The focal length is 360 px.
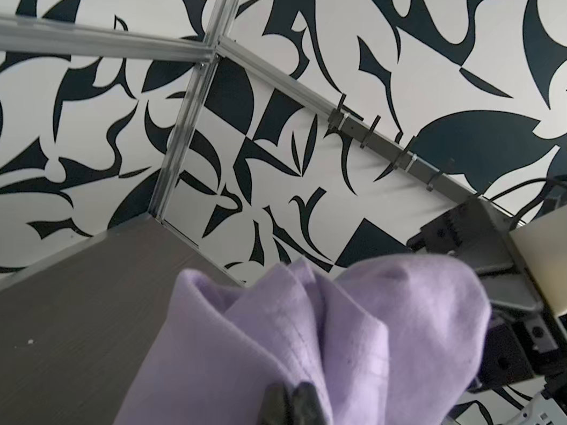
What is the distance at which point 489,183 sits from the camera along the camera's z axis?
68.5cm

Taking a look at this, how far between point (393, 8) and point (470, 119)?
242 millimetres

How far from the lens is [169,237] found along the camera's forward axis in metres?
0.902

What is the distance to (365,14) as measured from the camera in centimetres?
67.7

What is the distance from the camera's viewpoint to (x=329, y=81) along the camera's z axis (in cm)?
73.6

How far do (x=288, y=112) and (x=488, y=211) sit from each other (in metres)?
0.611

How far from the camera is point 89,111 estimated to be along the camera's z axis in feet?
2.053

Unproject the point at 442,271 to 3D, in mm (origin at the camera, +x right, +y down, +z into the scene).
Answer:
(76, 26, 173)

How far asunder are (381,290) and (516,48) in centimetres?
64.7

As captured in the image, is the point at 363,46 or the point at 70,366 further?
the point at 363,46

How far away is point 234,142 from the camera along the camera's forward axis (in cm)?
85.5

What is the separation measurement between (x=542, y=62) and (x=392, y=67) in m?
0.247

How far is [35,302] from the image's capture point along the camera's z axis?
2.037 ft

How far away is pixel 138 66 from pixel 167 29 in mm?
86

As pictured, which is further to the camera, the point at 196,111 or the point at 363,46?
the point at 196,111

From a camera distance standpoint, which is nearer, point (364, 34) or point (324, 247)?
point (364, 34)

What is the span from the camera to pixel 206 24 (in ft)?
2.506

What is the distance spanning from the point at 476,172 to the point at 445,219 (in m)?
0.519

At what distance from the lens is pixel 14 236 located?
623 millimetres

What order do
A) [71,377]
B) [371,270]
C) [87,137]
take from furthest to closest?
[87,137], [71,377], [371,270]

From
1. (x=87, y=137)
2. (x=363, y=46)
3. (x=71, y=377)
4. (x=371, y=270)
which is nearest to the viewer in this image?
(x=371, y=270)

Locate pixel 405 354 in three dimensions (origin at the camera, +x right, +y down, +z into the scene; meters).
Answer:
(0.051, 0.055, 0.151)

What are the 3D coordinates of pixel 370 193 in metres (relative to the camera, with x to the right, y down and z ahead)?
(0.188, -0.040, 0.773)
